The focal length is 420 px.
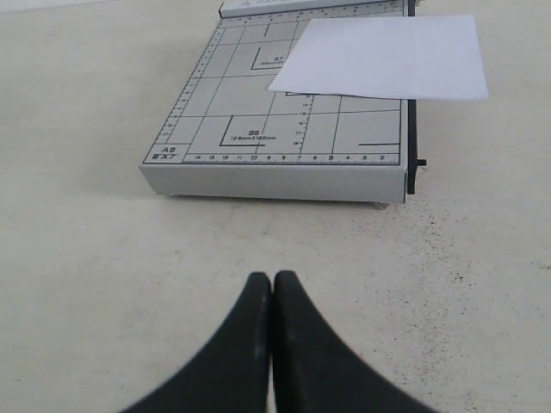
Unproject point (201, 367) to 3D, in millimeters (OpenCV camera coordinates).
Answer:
(-12, 30, 71)

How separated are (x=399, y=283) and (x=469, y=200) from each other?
73 millimetres

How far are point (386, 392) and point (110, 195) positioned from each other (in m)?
0.312

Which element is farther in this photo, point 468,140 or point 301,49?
point 301,49

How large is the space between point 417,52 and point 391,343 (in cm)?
20.9

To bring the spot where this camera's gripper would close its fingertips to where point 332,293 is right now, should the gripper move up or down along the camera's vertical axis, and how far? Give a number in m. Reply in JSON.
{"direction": "down", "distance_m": 0.028}

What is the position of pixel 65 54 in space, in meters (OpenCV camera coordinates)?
(-0.264, -0.168, 0.541)

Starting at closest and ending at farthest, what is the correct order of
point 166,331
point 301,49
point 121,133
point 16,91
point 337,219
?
1. point 166,331
2. point 337,219
3. point 301,49
4. point 121,133
5. point 16,91

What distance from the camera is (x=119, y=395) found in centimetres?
22.8

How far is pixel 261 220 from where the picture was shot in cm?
28.8

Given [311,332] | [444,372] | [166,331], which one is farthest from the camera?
[166,331]

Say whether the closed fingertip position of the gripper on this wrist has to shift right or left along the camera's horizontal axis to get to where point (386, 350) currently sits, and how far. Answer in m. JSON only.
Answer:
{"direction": "right", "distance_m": 0.057}

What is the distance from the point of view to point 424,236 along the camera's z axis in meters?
0.253

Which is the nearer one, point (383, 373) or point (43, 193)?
point (383, 373)

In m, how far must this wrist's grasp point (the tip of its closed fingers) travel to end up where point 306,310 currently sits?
0.028

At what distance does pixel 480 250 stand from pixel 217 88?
222mm

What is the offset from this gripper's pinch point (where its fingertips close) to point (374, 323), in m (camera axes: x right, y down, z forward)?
(0.054, 0.040, 0.104)

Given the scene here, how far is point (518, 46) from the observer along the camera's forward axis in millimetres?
352

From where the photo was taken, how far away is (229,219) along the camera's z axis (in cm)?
29.5

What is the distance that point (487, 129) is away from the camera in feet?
0.979

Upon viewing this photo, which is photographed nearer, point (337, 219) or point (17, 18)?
point (337, 219)

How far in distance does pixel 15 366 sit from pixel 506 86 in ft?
1.255

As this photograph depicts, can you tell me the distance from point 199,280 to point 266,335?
0.611ft

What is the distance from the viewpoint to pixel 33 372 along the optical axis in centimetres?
24.8

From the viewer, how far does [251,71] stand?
1.132ft

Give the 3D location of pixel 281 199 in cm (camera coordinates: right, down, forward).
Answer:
(0.6, 0.8, 29.6)

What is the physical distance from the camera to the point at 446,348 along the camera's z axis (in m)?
0.209
